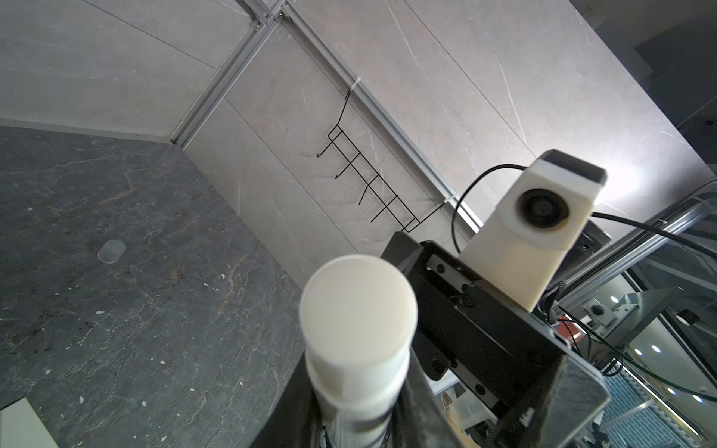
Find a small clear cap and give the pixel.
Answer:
[111, 251]

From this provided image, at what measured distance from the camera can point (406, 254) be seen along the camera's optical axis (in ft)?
0.50

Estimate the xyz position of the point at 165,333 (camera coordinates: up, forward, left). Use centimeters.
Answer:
(-17.7, 38.8, 29.9)

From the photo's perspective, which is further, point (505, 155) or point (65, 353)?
point (505, 155)

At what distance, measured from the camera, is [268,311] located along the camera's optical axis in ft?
1.88

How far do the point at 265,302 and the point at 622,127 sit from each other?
0.91 metres

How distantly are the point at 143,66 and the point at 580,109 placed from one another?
0.98m

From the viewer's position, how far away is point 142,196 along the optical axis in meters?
0.52

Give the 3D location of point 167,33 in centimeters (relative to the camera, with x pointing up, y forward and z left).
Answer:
(34.8, 52.2, 39.9)

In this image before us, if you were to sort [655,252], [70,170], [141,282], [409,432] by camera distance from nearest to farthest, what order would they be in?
1. [409,432]
2. [141,282]
3. [70,170]
4. [655,252]

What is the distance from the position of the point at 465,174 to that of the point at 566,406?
1.999ft

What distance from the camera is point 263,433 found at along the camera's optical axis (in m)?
0.06

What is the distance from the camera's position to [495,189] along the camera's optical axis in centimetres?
64.8

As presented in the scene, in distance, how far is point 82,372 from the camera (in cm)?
29.6

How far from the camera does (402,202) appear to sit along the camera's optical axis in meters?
0.69

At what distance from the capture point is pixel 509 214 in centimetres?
13.9

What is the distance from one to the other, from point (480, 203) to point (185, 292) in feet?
2.26

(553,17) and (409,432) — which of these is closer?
(409,432)
